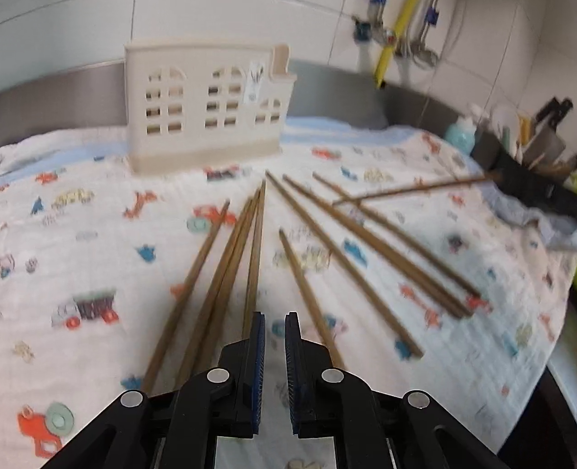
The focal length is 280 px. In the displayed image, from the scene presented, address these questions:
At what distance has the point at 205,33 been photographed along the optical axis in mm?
315

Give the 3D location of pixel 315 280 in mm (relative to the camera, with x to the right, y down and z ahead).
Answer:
(21, 36, 216)

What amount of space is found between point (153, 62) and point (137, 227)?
0.151 metres

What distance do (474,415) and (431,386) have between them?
0.051 meters

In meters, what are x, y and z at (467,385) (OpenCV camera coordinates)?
(0.145, 0.117, 0.166)

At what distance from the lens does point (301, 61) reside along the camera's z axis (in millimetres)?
413

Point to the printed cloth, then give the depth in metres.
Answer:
(44, 238), 0.179 metres

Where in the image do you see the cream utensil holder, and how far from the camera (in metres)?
[207, 107], 0.257 metres

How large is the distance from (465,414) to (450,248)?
0.650 feet

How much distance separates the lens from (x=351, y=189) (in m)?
0.333

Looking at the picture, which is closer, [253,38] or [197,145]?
[197,145]

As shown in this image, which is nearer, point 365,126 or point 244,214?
point 244,214

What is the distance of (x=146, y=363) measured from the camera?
0.138 meters

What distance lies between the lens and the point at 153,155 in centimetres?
26.2

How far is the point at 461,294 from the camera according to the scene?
0.791 ft

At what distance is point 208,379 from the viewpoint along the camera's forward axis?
0.239 ft

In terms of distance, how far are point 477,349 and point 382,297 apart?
108 mm

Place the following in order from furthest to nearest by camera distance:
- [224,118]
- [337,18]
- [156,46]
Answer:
1. [337,18]
2. [224,118]
3. [156,46]

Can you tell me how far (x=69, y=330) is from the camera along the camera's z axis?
5.31 inches
